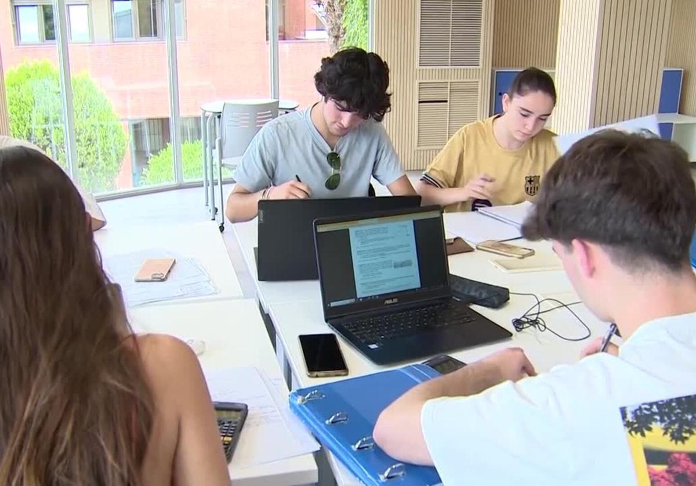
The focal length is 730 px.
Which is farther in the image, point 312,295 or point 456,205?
point 456,205

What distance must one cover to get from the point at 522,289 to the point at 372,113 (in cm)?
82

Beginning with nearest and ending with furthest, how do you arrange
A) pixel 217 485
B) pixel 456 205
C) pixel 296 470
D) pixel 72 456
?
pixel 72 456 → pixel 217 485 → pixel 296 470 → pixel 456 205

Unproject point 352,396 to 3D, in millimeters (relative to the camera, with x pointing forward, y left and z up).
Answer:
(1413, -8, -298)

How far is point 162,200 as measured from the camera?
611 cm

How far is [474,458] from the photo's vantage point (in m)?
1.01

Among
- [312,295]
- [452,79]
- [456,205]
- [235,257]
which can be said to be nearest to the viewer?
[312,295]

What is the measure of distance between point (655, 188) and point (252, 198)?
166 cm

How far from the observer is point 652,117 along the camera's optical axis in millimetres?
2830

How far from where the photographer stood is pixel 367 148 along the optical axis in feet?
8.89

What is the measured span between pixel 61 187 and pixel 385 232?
1.06 m

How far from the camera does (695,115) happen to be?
7270mm

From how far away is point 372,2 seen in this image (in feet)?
21.6

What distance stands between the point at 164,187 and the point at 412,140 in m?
2.36

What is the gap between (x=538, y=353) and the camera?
1663mm

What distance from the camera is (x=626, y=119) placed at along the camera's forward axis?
10.6 feet

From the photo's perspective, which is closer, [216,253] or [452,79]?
[216,253]

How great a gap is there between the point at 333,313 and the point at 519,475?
2.87 ft

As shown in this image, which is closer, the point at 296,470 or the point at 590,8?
the point at 296,470

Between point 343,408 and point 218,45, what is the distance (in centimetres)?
559

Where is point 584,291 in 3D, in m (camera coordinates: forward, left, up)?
(1.11, -0.36, -0.07)

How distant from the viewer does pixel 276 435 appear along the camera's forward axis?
4.43ft

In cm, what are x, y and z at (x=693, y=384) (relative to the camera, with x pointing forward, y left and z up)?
(92, -44, -18)
